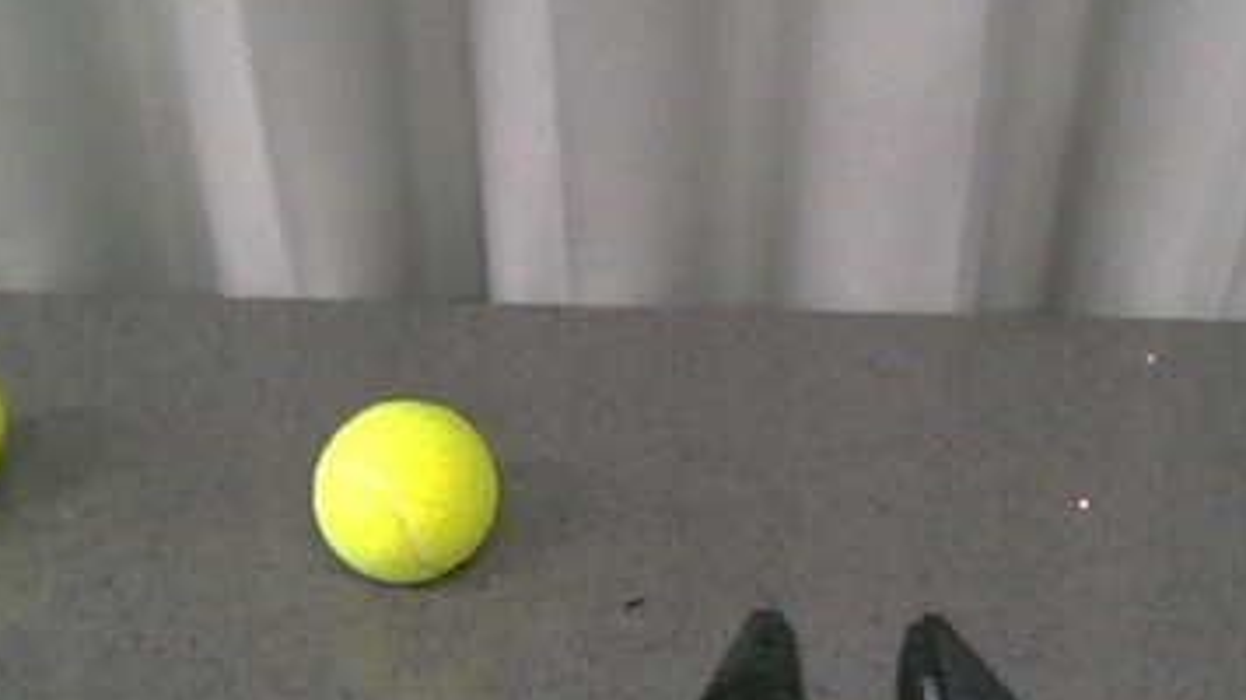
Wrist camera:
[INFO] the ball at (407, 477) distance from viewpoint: 49.7 cm.
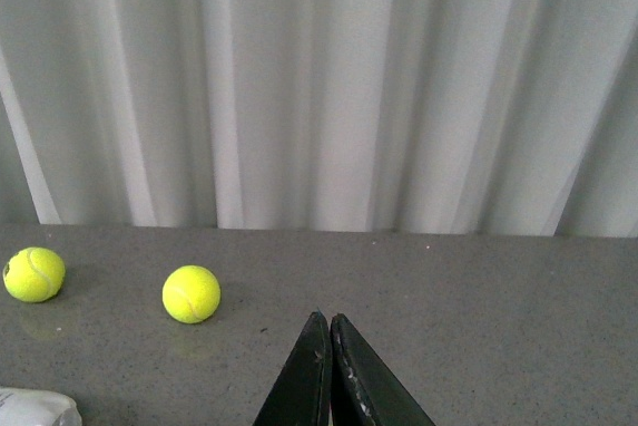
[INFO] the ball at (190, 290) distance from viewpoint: 49.9 cm.
